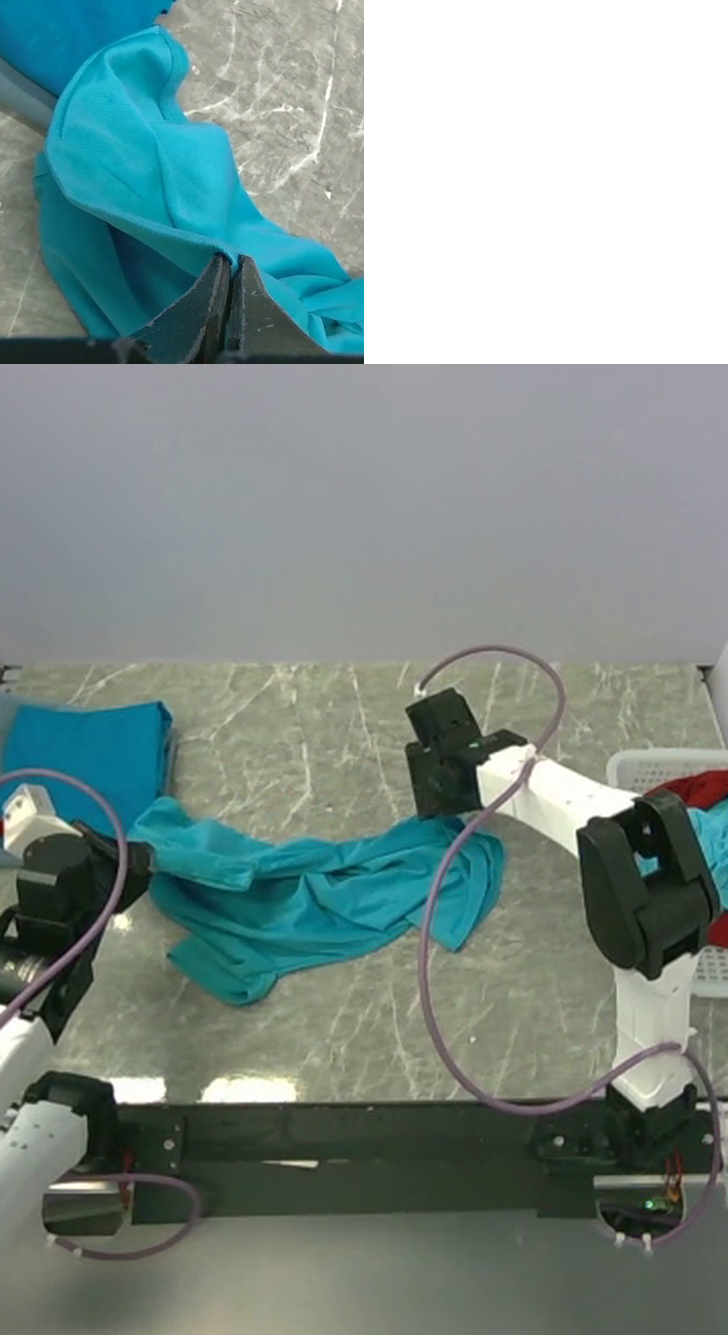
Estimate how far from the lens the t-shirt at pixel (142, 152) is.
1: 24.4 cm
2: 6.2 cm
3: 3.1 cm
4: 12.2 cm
1
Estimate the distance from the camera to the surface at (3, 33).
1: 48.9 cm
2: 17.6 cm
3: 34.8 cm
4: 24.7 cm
4
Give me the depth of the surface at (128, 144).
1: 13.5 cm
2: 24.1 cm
2
